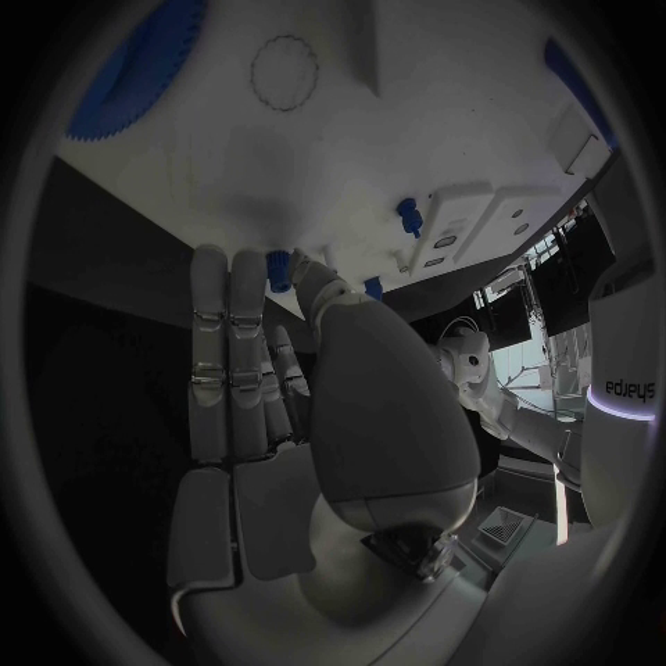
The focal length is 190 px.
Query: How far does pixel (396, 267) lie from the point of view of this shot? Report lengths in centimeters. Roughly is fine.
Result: Around 20 centimeters.
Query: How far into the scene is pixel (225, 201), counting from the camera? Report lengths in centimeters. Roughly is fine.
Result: Around 8 centimeters.
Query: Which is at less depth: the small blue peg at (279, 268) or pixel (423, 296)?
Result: The small blue peg at (279, 268).
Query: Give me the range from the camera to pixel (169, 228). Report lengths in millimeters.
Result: Around 73 millimeters.
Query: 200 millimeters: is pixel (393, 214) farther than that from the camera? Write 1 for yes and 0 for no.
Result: 0
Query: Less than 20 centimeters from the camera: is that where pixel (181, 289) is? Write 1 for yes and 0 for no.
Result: 1
